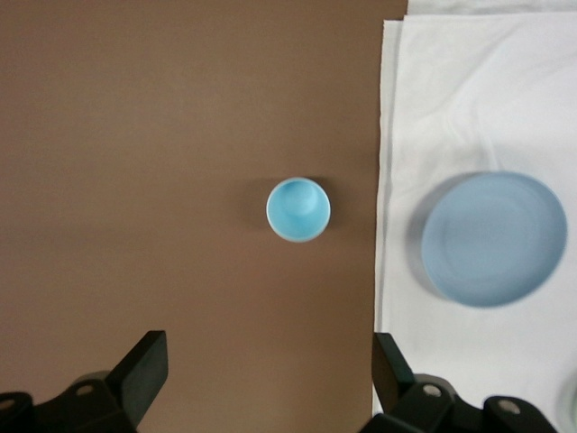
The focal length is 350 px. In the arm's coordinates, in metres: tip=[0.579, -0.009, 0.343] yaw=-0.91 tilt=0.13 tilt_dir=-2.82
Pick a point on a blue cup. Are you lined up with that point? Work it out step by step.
Blue cup: at (297, 205)
Where the gripper would land: (293, 216)
Gap right in the image ≈ 0.007 m
Gap up in the image ≈ 0.015 m
Image right, in the arm's axes = (cos(yaw), sin(yaw)) = (cos(-0.91), sin(-0.91)) = (0.614, -0.790)
Image up, in the arm's axes = (-sin(yaw), cos(yaw)) = (0.790, 0.614)
Move = gap right * image right + gap up * image up = 0.007 * (0.614, -0.790) + 0.015 * (0.790, 0.614) = (0.016, 0.004) m
Target = tip + move = (0.579, -0.009) + (0.016, 0.004) = (0.595, -0.005) m
Distance to move = sqrt(0.016^2 + 0.004^2) = 0.016 m
Lined up (within 0.02 m)? 0.016 < 0.02, so yes
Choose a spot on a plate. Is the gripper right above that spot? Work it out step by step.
Plate: at (496, 232)
Where the gripper would land: (293, 216)
Gap right in the image ≈ 0.286 m
Gap up in the image ≈ -0.030 m
Image right, in the arm's axes = (cos(yaw), sin(yaw)) = (cos(-0.91), sin(-0.91)) = (0.614, -0.790)
Image up, in the arm's axes = (-sin(yaw), cos(yaw)) = (0.790, 0.614)
Move = gap right * image right + gap up * image up = 0.286 * (0.614, -0.790) + (-0.030) * (0.790, 0.614) = (0.152, -0.244) m
Target = tip + move = (0.579, -0.009) + (0.152, -0.244) = (0.731, -0.253) m
Distance to move = sqrt(0.152^2 + (-0.244)^2) = 0.287 m
Lined up (within 0.02 m)? 0.287 >= 0.02, so no
